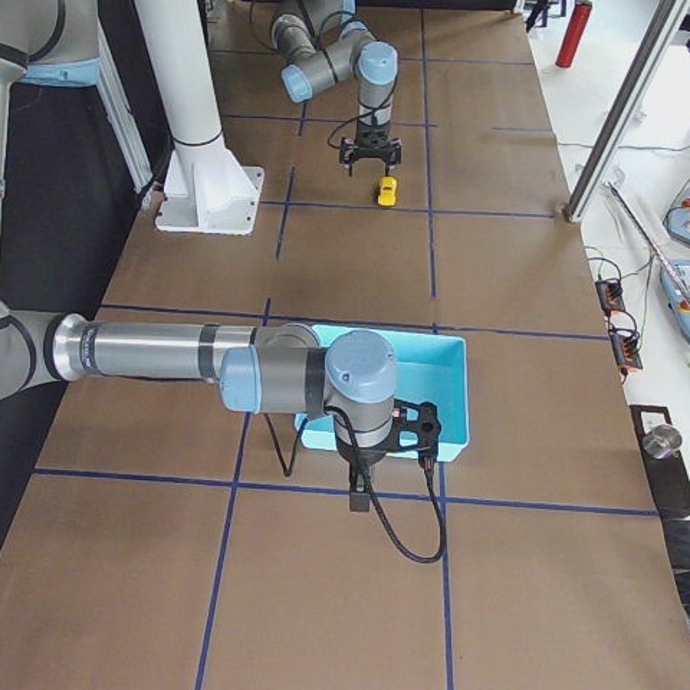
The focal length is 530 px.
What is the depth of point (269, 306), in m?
1.267
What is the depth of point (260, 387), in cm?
57.1
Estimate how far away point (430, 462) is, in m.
0.654
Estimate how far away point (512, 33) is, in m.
2.054
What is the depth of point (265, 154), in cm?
160.9
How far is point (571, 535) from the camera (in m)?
0.969
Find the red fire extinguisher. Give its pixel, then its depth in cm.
(575, 26), 198.5 cm
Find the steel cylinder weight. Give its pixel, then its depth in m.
(661, 442), 1.084 m
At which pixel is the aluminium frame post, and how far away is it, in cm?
(611, 147), 124.4 cm
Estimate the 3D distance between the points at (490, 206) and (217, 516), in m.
1.078
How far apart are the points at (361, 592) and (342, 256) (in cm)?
79.0
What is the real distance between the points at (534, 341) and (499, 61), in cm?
125.1
